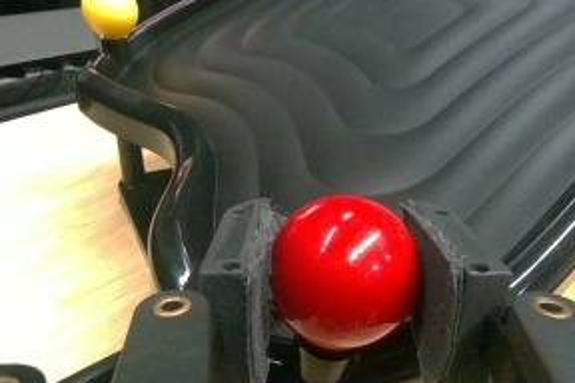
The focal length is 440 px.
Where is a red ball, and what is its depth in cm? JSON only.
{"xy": [346, 274], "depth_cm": 8.1}
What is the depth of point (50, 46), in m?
1.58
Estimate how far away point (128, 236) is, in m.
0.30
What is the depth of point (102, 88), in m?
0.22
